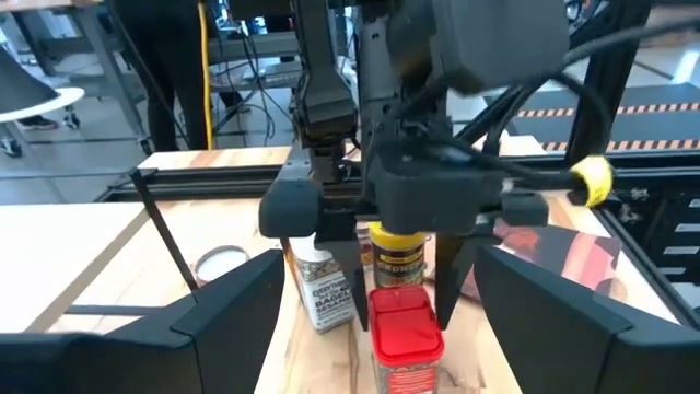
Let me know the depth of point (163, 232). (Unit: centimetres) I'd say 31.1 cm.
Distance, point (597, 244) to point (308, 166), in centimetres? Close to 40.8 cm.
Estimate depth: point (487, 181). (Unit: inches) Approximately 6.5 in.
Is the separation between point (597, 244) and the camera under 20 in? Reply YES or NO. YES
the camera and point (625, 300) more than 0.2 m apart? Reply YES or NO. YES
